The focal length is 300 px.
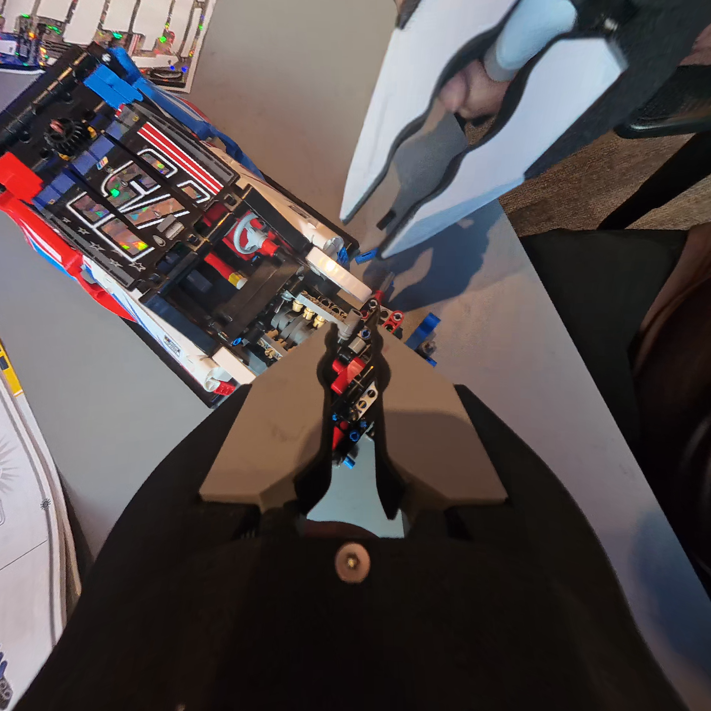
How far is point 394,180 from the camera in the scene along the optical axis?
21.3 centimetres

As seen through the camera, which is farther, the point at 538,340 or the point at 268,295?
the point at 538,340

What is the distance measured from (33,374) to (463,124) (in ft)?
1.189

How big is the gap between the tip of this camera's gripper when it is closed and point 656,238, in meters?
0.340

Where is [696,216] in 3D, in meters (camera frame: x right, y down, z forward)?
(1.030, -0.421, 0.901)

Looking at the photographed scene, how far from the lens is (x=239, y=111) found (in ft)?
0.731

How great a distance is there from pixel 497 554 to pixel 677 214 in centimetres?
135.9

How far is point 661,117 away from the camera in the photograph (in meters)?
0.216

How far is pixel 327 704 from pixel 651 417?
337mm

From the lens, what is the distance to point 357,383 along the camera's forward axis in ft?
0.541

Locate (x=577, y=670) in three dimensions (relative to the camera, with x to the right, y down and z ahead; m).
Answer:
(0.029, 0.042, 0.039)

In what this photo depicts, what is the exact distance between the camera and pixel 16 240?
0.211 m

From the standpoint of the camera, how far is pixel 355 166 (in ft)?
0.405

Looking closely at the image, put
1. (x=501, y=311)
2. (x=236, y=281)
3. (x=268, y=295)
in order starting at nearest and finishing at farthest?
1. (x=268, y=295)
2. (x=236, y=281)
3. (x=501, y=311)

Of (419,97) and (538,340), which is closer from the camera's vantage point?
(419,97)

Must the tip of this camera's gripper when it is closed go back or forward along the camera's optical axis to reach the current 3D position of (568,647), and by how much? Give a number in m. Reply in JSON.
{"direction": "back", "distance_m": 0.111}

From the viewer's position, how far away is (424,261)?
20.4 centimetres

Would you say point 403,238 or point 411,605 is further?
point 403,238

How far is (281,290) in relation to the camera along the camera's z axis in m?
0.153

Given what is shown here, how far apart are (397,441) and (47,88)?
0.902ft

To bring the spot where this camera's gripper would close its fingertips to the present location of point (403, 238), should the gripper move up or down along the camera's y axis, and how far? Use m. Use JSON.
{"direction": "up", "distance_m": 0.037}

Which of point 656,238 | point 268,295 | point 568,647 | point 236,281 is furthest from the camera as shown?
point 656,238

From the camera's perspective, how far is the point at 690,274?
27.3 cm

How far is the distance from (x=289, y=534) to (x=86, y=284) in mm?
191

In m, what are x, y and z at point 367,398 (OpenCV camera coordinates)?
(0.007, 0.024, 0.166)

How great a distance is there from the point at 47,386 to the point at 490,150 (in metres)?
0.285

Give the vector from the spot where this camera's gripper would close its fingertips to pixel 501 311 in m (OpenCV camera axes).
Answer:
(0.097, -0.014, 0.046)
